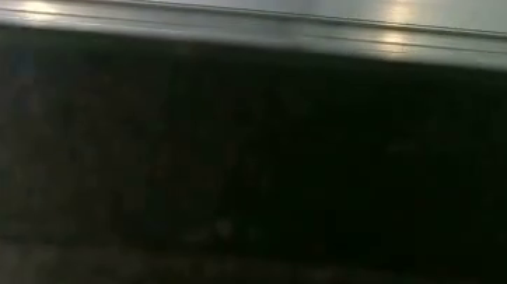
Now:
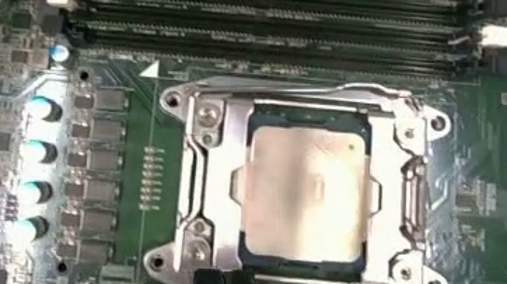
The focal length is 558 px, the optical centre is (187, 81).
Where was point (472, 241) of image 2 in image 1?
out of view
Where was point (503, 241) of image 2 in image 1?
out of view
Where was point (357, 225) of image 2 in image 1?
out of view
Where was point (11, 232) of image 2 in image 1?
out of view
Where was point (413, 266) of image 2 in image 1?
out of view
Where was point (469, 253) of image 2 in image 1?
out of view
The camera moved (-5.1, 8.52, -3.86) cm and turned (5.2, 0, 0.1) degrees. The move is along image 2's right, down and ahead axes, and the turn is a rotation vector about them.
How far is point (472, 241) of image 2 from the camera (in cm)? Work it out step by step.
Match in image 1: out of view, so can't triangulate
Estimated depth ~ 19.0 cm
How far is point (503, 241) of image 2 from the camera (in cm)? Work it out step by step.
Match in image 1: out of view, so can't triangulate
Estimated depth ~ 19.0 cm
